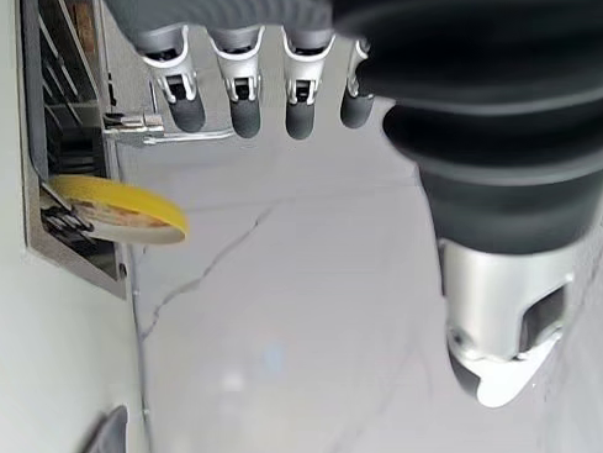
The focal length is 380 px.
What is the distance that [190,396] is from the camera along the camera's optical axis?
2.235 ft

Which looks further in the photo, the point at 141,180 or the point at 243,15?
the point at 141,180

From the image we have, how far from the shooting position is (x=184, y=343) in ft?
2.322

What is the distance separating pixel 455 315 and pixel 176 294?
0.614 metres

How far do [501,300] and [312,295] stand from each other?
62.0 centimetres

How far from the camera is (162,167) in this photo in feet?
2.658

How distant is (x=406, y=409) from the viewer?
30.26 inches

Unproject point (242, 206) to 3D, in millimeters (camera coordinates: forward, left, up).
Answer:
(826, 130, 41)

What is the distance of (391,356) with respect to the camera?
0.797 meters

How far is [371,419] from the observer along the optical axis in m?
0.745

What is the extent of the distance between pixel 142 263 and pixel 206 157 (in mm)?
266

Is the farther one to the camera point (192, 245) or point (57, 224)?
point (192, 245)

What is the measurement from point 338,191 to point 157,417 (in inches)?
22.95

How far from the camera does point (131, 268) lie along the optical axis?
72.9 cm

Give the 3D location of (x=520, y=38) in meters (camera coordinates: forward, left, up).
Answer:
(0.091, -0.052, 0.044)

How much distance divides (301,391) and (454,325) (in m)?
0.571

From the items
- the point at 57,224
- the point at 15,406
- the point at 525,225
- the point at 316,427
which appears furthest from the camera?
the point at 316,427

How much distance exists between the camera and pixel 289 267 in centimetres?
80.6

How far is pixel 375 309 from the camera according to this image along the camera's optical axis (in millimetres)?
823

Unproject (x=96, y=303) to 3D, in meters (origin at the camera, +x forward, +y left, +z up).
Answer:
(0.481, 0.258, -0.097)

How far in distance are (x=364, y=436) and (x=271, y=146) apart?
643mm

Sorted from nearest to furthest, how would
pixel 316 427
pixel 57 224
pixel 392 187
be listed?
pixel 57 224, pixel 316 427, pixel 392 187
